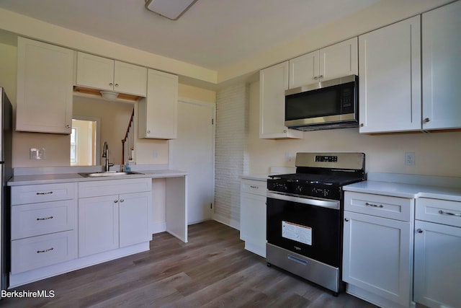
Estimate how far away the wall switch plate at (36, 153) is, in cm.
244.1
